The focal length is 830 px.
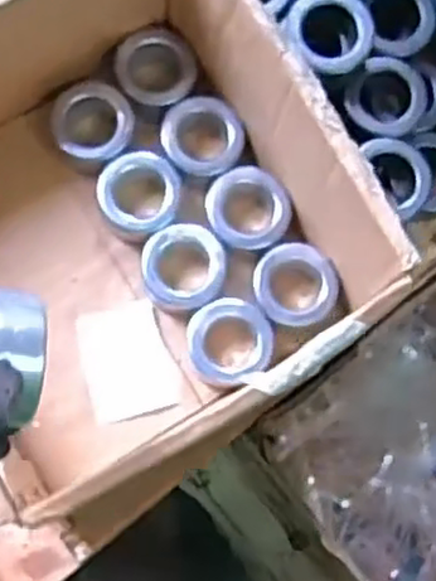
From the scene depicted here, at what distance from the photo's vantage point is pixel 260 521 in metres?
1.005

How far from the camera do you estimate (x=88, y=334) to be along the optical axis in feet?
2.269

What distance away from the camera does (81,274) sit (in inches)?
27.84

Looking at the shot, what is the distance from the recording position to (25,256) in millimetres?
710

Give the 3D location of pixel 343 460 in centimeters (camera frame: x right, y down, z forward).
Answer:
(14.8, 20.3, 98.0)

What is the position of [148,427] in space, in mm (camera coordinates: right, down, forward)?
(-58, 114, 682)

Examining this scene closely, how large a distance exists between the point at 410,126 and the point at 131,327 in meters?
0.283

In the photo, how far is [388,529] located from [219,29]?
610 mm

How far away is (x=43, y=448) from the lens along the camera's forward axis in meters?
0.669

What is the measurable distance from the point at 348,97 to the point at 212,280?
18.3 centimetres

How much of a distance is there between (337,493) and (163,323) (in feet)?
1.382

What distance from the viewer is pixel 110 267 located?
2.324 ft

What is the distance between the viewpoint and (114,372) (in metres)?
0.690

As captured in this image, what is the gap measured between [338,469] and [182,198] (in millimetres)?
435

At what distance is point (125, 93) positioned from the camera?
2.318 ft

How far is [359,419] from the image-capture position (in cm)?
98.4

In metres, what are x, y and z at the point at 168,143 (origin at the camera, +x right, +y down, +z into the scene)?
(-0.042, -0.121, 0.696)
